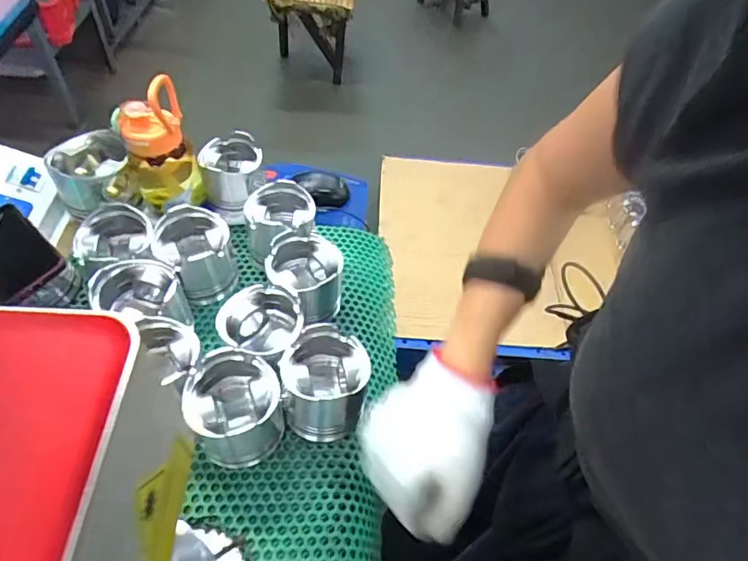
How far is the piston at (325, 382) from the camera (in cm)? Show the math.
Edge pixels: (324, 322), (324, 442)
Real size: about 13.1 cm
Apparent size = 442 - 322 = 120 px
Focal length: about 510 px
Distance = focal length * real size / apparent size = 510 * 13.1 / 120 = 55.7 cm
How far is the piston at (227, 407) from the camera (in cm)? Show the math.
Edge pixels: (231, 346), (231, 468)
Real size: about 12.6 cm
Apparent size = 468 - 346 = 122 px
Distance = focal length * real size / apparent size = 510 * 12.6 / 122 = 52.7 cm
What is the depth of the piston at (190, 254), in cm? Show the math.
Edge pixels: (194, 206), (194, 303)
Real size: about 12.7 cm
Apparent size = 303 - 206 = 97 px
Distance = focal length * real size / apparent size = 510 * 12.7 / 97 = 66.8 cm
